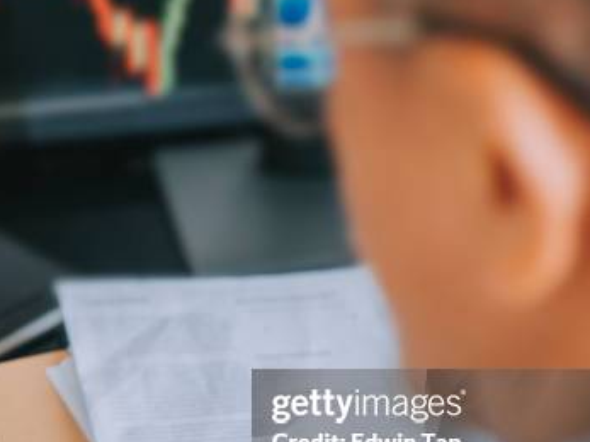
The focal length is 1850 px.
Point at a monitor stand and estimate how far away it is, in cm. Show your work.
Position in the image: (250, 209)
Endpoints: (157, 172), (349, 245)
Span in the image = sqrt((349 - 157)**2 + (245 - 172)**2) = 205 px
Actual span ~ 13.5 cm
Depth = focal length * actual span / span in the image = 1850 * 13.5 / 205 = 121.8 cm
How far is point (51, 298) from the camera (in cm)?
107.4
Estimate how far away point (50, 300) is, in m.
1.073
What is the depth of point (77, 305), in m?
1.048
